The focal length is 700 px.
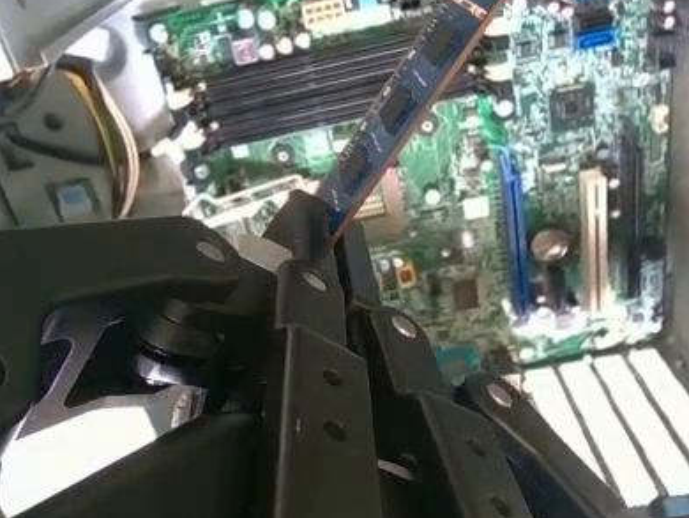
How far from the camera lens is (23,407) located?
0.219 feet

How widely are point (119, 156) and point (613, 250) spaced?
27.3 cm

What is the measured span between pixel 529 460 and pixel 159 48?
28.7 centimetres

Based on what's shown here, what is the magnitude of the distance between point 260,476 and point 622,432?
35.1cm

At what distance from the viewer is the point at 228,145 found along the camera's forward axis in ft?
1.16

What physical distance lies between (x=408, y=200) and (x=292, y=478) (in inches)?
12.44

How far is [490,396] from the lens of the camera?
0.377 ft

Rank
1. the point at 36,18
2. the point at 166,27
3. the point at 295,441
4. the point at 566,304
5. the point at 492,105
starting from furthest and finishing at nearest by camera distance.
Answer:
the point at 566,304, the point at 492,105, the point at 166,27, the point at 36,18, the point at 295,441

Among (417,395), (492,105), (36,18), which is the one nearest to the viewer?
(417,395)

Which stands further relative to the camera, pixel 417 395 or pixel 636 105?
pixel 636 105

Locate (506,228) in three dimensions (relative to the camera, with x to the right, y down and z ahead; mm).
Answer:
(88, -16, 389)

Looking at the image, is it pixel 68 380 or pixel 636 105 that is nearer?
pixel 68 380

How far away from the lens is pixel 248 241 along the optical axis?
12.9cm

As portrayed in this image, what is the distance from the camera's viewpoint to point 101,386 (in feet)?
0.33

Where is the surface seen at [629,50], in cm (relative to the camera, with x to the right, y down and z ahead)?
(13.7, -10.1, 34.6)

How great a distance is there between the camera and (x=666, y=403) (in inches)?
15.51

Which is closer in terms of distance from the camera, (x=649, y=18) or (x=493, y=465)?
(x=493, y=465)

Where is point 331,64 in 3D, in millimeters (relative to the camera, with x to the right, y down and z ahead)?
(-7, -93, 334)

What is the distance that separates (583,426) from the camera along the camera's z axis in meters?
0.39

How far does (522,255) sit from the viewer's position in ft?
1.28

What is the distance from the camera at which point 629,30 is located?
34.0cm

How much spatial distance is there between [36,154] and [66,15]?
14.7cm

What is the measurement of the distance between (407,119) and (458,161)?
0.23 m
